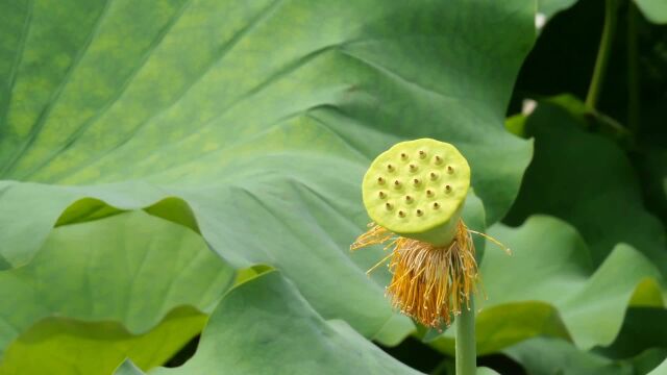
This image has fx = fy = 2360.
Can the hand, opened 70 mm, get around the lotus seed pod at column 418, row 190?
Yes
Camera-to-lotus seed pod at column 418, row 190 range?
1102 mm
